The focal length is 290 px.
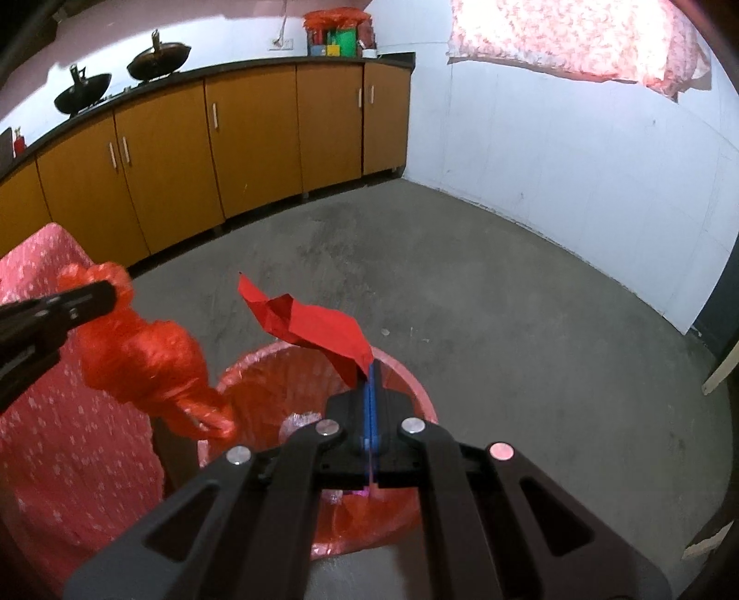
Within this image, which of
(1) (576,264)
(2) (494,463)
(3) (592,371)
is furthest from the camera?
(1) (576,264)

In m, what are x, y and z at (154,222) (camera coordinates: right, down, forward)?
(-0.876, -0.323, 0.890)

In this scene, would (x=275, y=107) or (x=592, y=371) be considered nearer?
(x=592, y=371)

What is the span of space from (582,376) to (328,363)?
710 mm

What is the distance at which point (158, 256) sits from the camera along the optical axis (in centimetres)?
101.1

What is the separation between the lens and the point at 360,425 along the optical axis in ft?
0.278

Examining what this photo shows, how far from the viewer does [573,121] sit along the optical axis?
2.608 feet

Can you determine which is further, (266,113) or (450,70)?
(450,70)

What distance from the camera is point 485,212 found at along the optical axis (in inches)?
54.61

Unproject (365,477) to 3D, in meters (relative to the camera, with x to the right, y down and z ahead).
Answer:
(-0.001, 0.047, 0.066)

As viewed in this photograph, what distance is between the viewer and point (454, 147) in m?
1.351

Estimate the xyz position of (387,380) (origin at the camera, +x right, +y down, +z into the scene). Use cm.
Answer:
(2.5, 10.3, 35.8)

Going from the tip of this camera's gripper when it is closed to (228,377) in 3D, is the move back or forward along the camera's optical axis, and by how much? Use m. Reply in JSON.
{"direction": "forward", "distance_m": 0.196}

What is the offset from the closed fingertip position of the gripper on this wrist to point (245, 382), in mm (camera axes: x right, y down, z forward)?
(-163, 70, 209)

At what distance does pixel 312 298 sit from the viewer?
85.4cm

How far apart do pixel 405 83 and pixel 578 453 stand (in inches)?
72.82

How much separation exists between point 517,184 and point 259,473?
1498 millimetres

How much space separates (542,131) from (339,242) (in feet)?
3.507

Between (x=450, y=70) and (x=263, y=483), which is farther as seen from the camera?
(x=450, y=70)

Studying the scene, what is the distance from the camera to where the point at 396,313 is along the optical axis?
2.653 ft

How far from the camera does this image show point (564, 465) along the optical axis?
1.438ft

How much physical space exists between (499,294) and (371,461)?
913 mm

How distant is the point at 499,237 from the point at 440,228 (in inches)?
10.92

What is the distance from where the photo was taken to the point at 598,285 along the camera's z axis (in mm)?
930

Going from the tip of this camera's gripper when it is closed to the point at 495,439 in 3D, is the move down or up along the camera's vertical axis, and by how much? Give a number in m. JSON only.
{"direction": "down", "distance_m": 0.261}

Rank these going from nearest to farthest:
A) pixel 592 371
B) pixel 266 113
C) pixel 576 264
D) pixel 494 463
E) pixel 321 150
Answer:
pixel 494 463 < pixel 592 371 < pixel 266 113 < pixel 576 264 < pixel 321 150

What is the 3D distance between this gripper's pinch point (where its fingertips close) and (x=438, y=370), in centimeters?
56.9
